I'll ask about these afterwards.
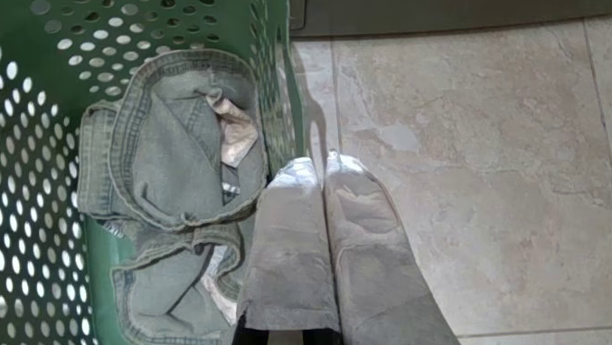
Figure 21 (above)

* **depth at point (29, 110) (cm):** 57.8
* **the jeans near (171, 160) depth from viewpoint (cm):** 66.8
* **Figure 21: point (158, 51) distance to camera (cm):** 65.6
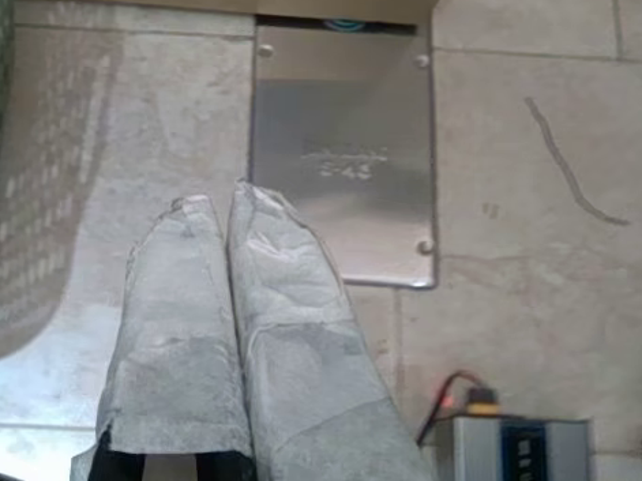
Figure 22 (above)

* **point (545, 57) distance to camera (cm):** 83.4
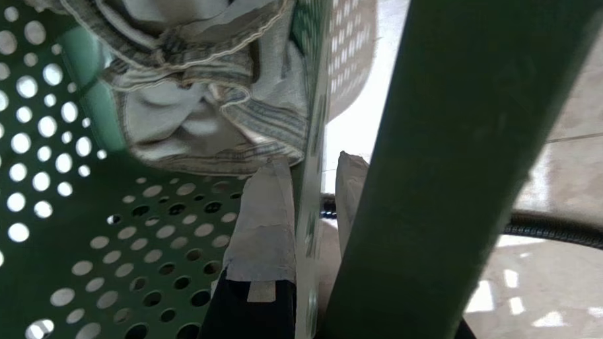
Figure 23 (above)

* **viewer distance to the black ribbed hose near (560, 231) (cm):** 45.4
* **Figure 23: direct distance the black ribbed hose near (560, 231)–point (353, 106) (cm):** 25.5
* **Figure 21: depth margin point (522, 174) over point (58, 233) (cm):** 12.3
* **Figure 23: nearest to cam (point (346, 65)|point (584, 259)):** point (346, 65)
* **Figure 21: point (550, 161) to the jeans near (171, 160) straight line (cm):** 46.3
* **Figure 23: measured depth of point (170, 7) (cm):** 34.5
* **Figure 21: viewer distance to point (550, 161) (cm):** 73.7
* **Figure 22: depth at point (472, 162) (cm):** 79.5
